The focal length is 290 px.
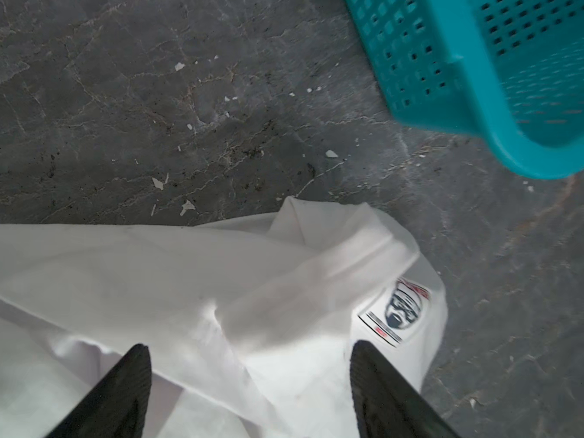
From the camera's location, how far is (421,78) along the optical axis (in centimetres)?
17.6

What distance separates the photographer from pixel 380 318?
15.1 centimetres

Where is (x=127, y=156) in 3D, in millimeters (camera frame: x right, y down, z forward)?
(-110, -39, 178)

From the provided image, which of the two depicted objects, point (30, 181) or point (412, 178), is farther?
point (412, 178)

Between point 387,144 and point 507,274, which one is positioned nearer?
point 387,144

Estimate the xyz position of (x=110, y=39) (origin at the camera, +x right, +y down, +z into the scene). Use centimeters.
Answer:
(-11.9, -11.0, 16.9)

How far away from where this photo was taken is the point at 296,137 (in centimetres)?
21.1

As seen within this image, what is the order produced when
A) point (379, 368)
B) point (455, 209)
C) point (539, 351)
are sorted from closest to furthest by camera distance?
1. point (379, 368)
2. point (455, 209)
3. point (539, 351)

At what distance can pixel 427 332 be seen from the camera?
16.7cm

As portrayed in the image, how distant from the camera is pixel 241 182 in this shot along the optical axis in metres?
0.202

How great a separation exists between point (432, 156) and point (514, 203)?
3.36 inches

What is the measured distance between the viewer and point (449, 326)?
262 mm

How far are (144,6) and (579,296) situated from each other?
1.366 ft

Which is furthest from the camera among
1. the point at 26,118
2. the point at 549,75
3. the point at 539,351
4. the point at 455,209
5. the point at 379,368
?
the point at 539,351

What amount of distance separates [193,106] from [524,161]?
179mm

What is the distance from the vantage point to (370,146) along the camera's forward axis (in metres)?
0.229

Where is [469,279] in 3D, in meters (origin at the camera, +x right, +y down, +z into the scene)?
(0.142, 0.045, 0.264)

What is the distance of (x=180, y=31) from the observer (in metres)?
0.181

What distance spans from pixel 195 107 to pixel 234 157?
0.042 meters

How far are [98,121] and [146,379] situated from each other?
15.8cm

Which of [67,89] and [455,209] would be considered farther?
[455,209]

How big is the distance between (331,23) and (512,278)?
0.805 ft

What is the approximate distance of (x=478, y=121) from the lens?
136 mm
